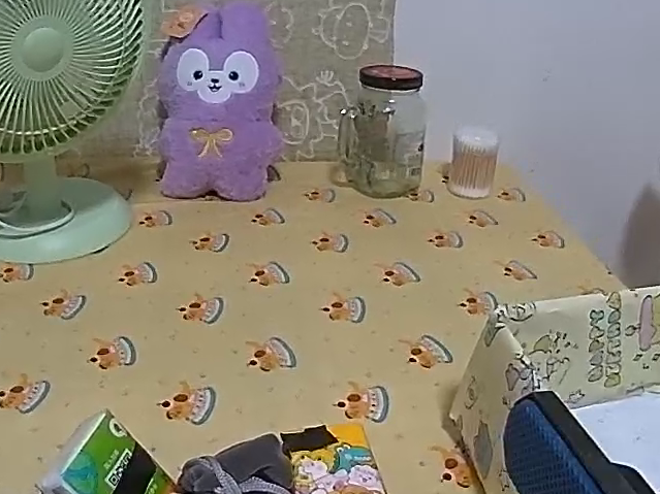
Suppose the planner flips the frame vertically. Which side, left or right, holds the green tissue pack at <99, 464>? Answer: Left.
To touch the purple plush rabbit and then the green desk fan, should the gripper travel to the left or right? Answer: Left.
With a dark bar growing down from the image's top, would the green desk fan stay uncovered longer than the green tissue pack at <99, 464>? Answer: No.
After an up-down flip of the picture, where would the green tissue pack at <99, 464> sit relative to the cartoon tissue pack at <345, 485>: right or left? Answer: Left.
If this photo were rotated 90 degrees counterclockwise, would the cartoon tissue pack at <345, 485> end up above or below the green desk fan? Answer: Above.
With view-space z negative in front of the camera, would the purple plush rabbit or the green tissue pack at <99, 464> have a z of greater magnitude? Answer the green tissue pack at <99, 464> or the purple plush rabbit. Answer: The purple plush rabbit.
